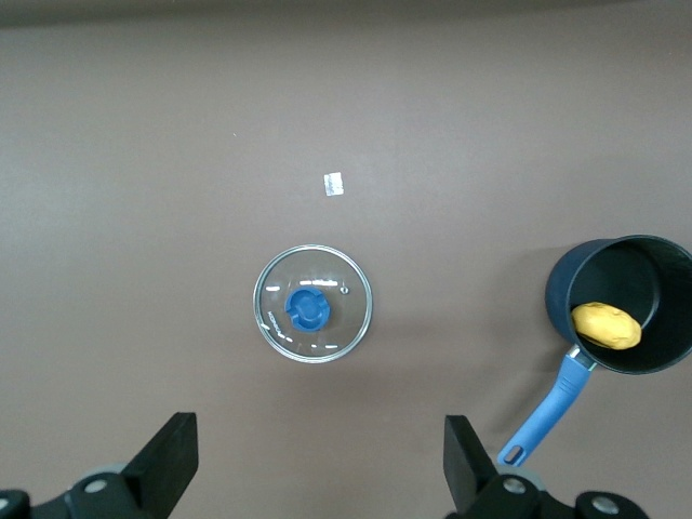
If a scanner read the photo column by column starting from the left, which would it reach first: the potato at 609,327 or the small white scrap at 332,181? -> the small white scrap
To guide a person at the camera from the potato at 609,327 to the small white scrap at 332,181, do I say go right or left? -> left
